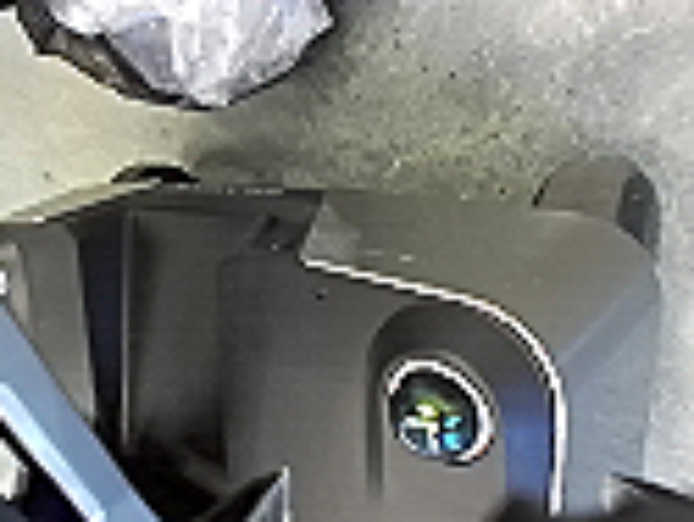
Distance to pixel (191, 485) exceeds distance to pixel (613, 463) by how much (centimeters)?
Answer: 19.8 cm
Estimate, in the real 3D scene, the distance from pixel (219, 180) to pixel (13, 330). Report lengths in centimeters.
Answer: 51.2 cm
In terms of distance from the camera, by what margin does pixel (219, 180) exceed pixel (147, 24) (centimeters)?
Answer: 31.6 cm
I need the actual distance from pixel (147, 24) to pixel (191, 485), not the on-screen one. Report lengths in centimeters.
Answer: 39.2 cm
